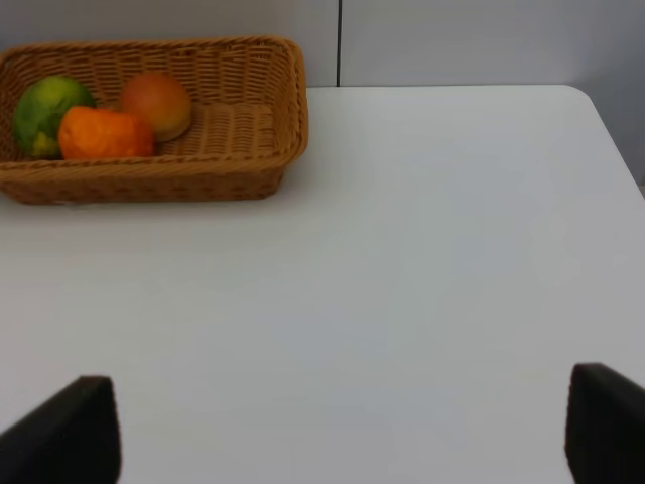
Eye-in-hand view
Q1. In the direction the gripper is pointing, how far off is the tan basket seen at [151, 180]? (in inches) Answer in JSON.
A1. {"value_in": 15.5}

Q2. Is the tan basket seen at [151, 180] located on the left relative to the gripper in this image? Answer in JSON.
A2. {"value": true}

